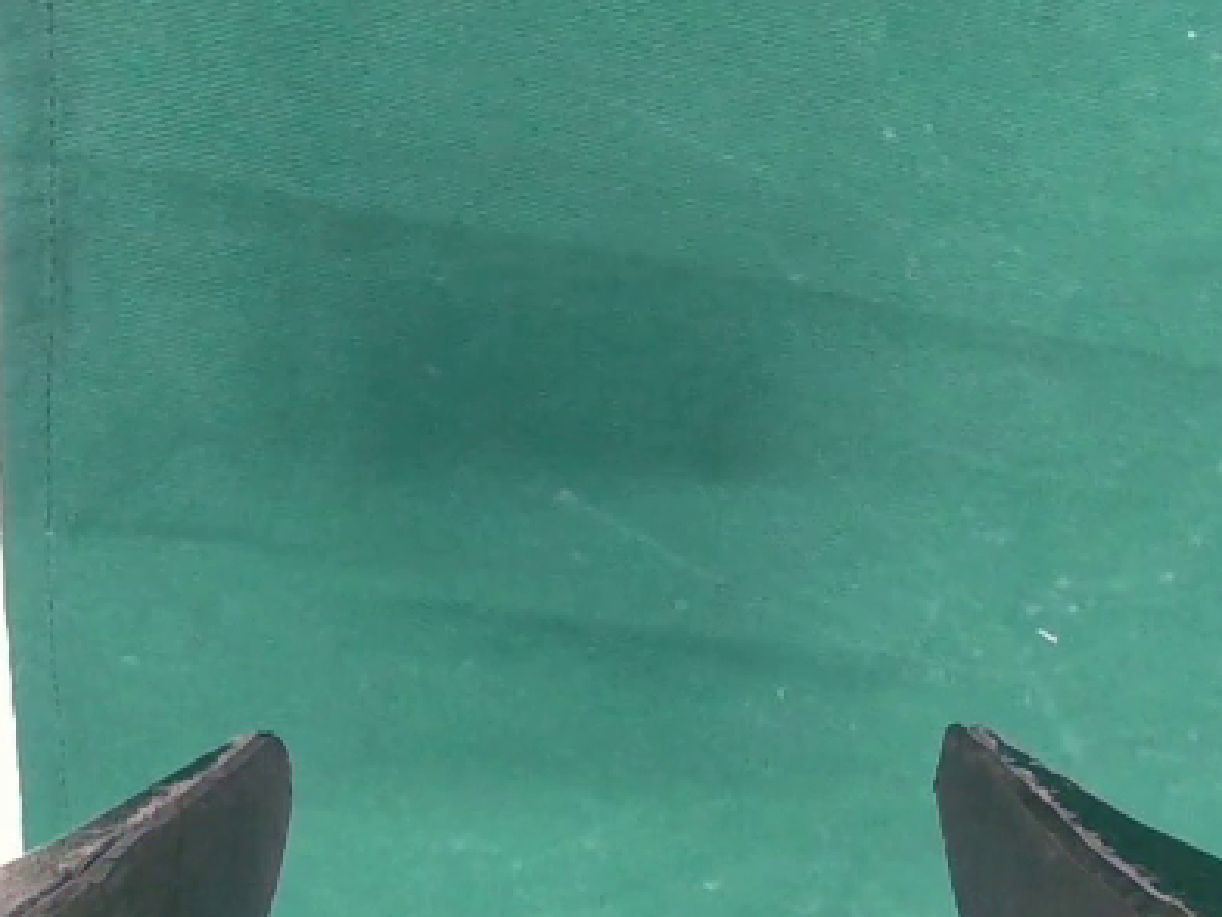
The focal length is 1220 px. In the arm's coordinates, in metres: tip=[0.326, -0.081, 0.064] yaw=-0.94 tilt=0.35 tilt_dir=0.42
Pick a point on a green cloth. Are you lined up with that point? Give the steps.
Green cloth: pixel (679, 299)
Where the gripper would land: (604, 558)
Gap right in the picture: about 0.011 m
Gap up in the picture: about 0.040 m
Picture right, in the arm's axes = (cos(yaw), sin(yaw)) = (cos(-0.94), sin(-0.94)) = (0.590, -0.808)
Picture up, in the arm's axes = (-sin(yaw), cos(yaw)) = (0.808, 0.590)
Move = gap right * picture right + gap up * picture up = 0.011 * (0.590, -0.808) + 0.040 * (0.808, 0.590) = (0.039, 0.015) m
Target = tip + move = (0.326, -0.081) + (0.039, 0.015) = (0.365, -0.066) m
Length of the move = sqrt(0.039^2 + 0.015^2) = 0.042 m
Lined up (within 0.02 m)? 0.042 >= 0.02, so no
